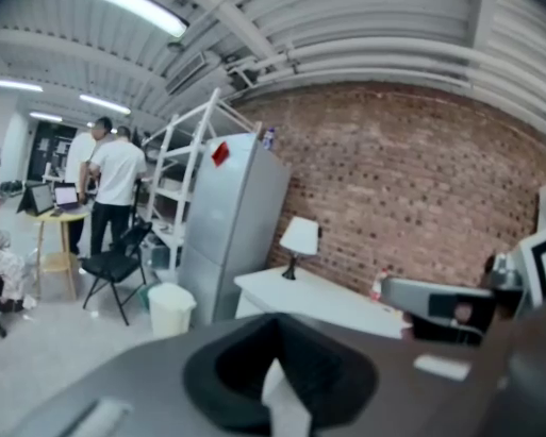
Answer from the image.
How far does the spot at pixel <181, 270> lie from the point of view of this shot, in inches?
approx. 47.0 in
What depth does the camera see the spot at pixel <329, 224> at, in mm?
approx. 1190 mm
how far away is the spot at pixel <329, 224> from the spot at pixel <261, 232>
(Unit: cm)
approx. 52.5 cm
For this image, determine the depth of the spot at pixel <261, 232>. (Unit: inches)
approx. 47.3 in
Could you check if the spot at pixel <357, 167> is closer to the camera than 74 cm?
no
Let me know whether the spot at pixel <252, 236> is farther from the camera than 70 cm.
yes
